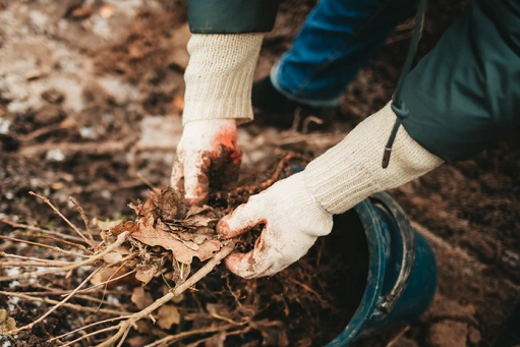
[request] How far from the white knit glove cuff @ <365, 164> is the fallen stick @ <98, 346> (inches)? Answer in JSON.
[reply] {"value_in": 13.0}
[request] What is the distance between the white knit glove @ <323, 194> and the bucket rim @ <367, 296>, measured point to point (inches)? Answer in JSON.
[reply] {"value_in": 5.4}
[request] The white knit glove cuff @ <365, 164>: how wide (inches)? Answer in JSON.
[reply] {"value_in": 2.8}
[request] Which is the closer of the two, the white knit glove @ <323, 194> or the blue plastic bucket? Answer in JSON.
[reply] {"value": "white knit glove"}
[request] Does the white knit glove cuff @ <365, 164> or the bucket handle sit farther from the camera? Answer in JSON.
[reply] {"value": "bucket handle"}
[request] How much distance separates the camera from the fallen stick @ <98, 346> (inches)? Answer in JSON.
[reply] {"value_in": 20.3}
